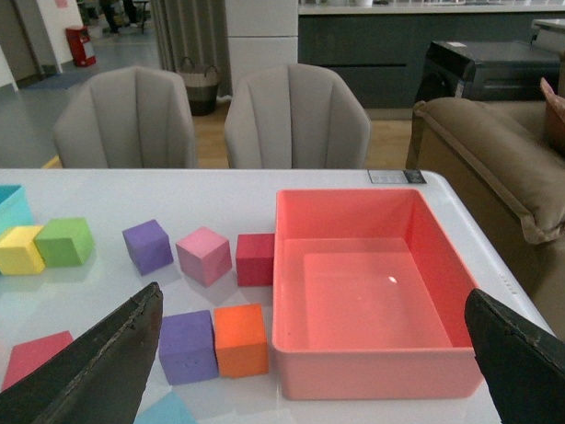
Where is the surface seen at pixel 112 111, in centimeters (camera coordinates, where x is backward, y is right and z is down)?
(-120.6, -55.9, -33.0)

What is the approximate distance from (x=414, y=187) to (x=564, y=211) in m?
0.388

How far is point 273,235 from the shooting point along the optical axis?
585 mm

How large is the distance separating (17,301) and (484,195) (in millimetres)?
1244

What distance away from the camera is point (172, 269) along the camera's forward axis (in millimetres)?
614

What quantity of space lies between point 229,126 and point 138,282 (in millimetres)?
636

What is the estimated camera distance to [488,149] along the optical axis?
3.870ft

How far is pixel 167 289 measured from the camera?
0.577m

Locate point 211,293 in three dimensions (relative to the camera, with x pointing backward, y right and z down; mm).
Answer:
(-569, -111, 128)

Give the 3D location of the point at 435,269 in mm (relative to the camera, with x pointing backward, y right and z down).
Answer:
(-536, 225, 85)

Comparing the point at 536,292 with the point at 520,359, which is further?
the point at 536,292

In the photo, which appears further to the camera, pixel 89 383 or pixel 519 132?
pixel 519 132

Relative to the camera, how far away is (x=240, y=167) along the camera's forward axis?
113.4 centimetres

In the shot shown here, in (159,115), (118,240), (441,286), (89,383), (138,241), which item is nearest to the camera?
(89,383)

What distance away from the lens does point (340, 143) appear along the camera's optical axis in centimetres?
121.5

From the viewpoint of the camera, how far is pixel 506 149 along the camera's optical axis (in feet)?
3.702

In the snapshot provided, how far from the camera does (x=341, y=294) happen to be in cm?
55.6

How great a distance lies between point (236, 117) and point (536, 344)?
1098 millimetres

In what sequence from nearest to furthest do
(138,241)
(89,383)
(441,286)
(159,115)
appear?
(89,383) < (441,286) < (138,241) < (159,115)

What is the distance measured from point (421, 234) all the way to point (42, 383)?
58.9 cm

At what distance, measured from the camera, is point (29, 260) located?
58.6 centimetres

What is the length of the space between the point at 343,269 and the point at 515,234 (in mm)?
686

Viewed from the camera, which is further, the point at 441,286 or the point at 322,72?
the point at 322,72
